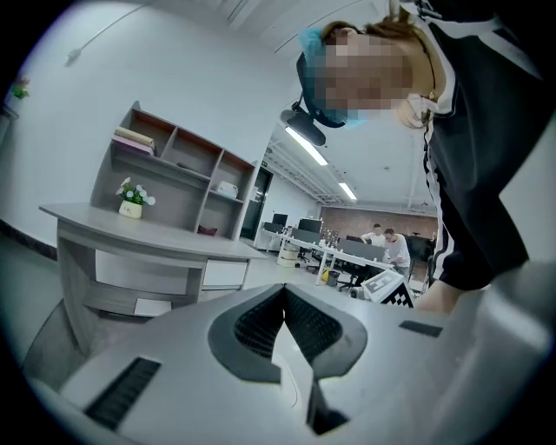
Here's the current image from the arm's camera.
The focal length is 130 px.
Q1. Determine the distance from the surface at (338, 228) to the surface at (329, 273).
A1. The distance from the surface at (338, 228) to the surface at (329, 273) is 9.2 ft.

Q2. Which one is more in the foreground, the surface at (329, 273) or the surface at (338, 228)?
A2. The surface at (329, 273) and the surface at (338, 228) differ in depth, and the closer of them is the surface at (329, 273).

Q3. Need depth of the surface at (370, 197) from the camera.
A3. The depth of the surface at (370, 197) is 14.0 ft.

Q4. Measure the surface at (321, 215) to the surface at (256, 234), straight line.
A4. Between the surface at (321, 215) and the surface at (256, 234), the distance is 10.1 ft.

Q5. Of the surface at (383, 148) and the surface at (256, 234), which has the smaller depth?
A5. In the depth comparison of the surface at (383, 148) and the surface at (256, 234), the closer one is the surface at (383, 148).

